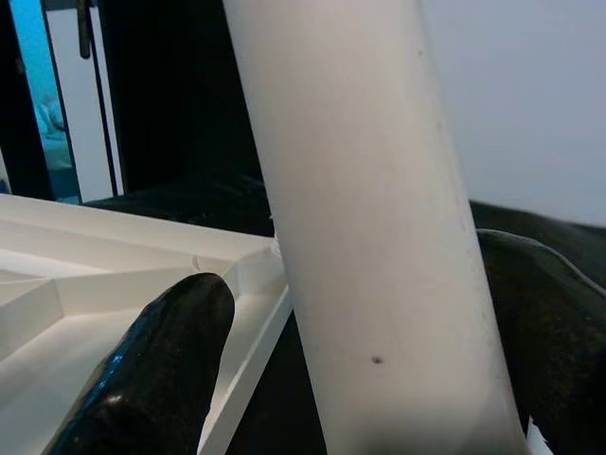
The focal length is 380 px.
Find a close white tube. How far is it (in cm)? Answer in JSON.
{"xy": [394, 312], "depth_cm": 6.5}
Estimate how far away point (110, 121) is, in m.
0.887
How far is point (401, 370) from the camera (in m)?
0.066
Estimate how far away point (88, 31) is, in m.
0.834
